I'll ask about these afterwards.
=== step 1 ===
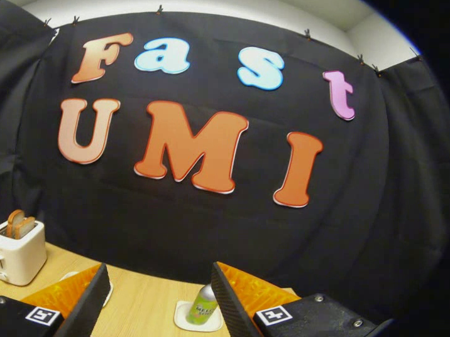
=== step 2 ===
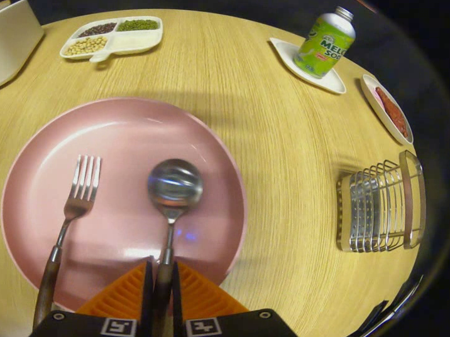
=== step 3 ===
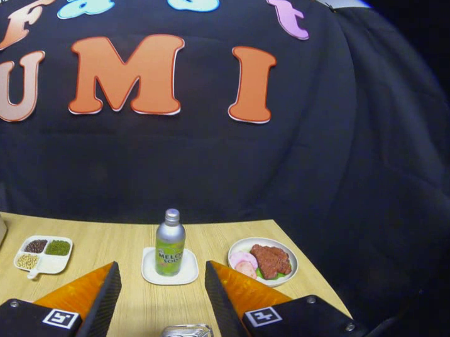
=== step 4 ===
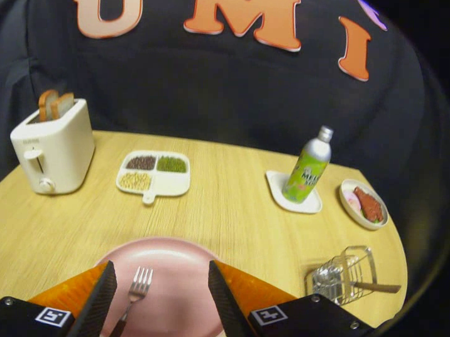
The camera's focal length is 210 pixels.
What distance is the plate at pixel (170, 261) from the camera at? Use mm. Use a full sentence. The estimated depth of the plate at pixel (170, 261) from the camera is 270 mm.
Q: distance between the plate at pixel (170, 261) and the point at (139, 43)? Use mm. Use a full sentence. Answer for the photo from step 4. A straight line from the plate at pixel (170, 261) to the point at (139, 43) would be 690 mm long.
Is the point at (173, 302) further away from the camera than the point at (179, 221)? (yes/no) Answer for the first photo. No
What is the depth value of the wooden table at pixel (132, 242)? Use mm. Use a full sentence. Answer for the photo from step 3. In camera coordinates, the wooden table at pixel (132, 242) has a depth of 505 mm.
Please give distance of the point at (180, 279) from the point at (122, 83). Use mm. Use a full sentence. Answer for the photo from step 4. From the point at (180, 279) to the point at (122, 83) it is 694 mm.
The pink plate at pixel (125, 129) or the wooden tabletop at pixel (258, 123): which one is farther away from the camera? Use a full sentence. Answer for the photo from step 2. Out of the pink plate at pixel (125, 129) and the wooden tabletop at pixel (258, 123), the one further from the camera is the wooden tabletop.
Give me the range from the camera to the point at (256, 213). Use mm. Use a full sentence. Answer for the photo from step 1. The camera sees the point at (256, 213) at a depth of 726 mm.
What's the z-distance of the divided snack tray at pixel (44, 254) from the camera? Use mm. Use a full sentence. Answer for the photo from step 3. The camera is separated from the divided snack tray at pixel (44, 254) by 324 mm.
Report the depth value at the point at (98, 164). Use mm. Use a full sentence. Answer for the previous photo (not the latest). As far as I can tell, the point at (98, 164) is 583 mm from the camera.
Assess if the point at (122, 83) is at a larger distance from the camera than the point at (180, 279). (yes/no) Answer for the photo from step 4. Yes
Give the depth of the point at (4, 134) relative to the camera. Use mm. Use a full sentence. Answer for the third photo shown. The distance between the lens and the point at (4, 134) is 427 mm.
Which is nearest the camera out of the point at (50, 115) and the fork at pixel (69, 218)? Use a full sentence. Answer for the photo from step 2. Looking at the point at (50, 115) and the fork at pixel (69, 218), what sits nearer the lens is the fork at pixel (69, 218).
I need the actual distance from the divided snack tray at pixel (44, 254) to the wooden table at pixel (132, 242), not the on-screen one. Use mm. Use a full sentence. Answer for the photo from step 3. Measured in 3D, the distance from the divided snack tray at pixel (44, 254) to the wooden table at pixel (132, 242) is 260 mm.
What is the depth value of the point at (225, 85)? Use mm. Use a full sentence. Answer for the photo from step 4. The photo places the point at (225, 85) at a depth of 607 mm.
